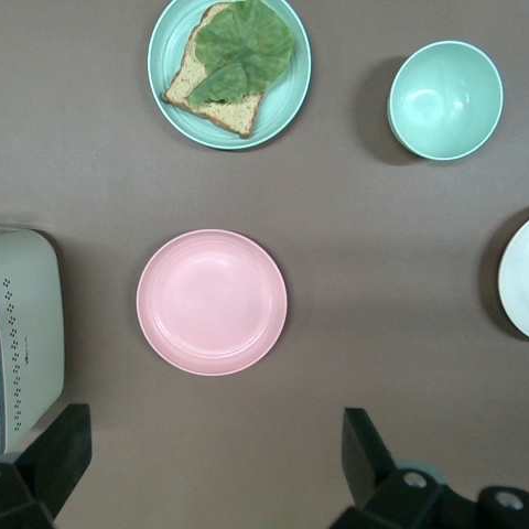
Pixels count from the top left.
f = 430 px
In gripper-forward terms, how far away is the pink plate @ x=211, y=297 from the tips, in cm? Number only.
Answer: 41.6
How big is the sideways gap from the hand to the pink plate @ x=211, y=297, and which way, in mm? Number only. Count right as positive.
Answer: -36
